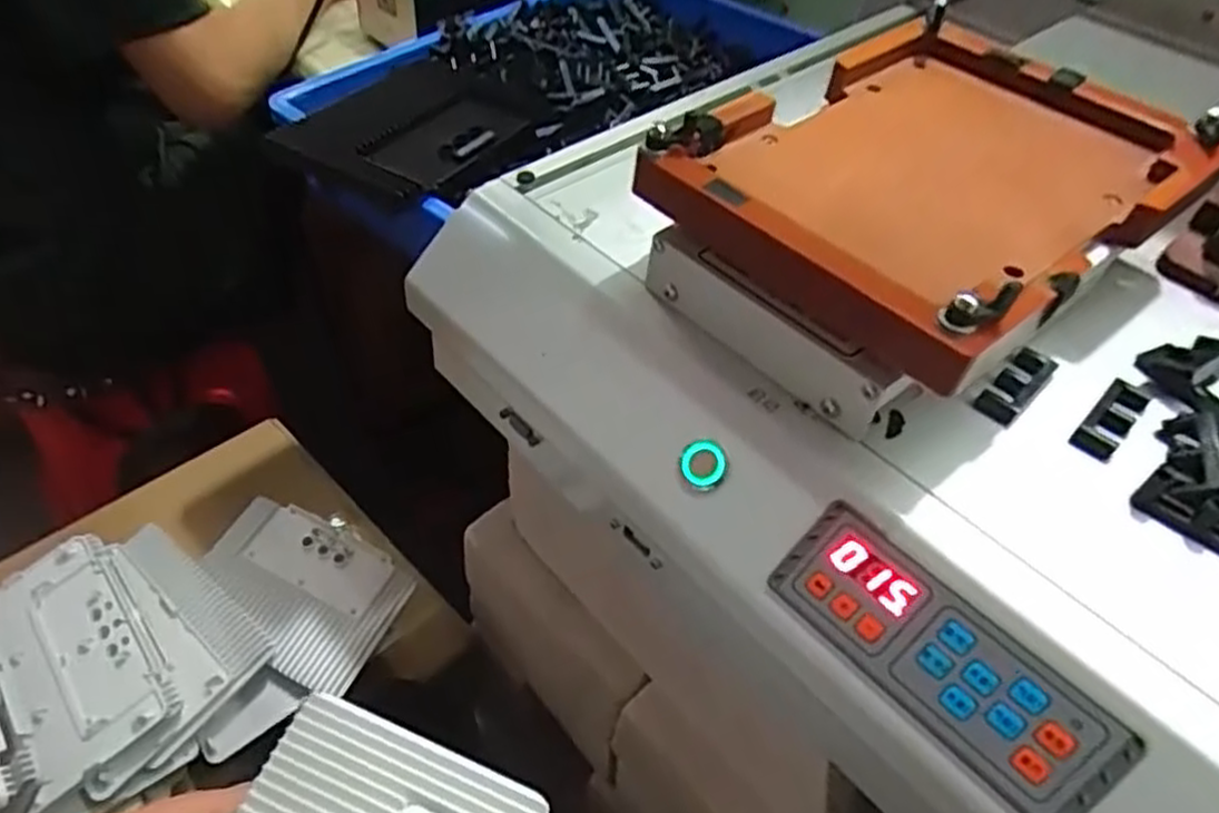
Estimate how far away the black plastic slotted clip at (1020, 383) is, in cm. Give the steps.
Opposite edges: (1043, 355), (987, 417)
Physical span: about 3.5 cm
Apparent span = sqrt((1043 - 987)^2 + (417 - 355)^2) = 84 px
Focal length: about 820 px
Depth = focal length * physical span / apparent span = 820 * 3.5 / 84 = 34.2 cm
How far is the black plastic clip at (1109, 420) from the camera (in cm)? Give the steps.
Opposite edges: (1137, 386), (1086, 454)
Physical span: about 3.4 cm
Apparent span = sqrt((1137 - 1086)^2 + (454 - 386)^2) = 85 px
Depth = focal length * physical span / apparent span = 820 * 3.4 / 85 = 32.8 cm
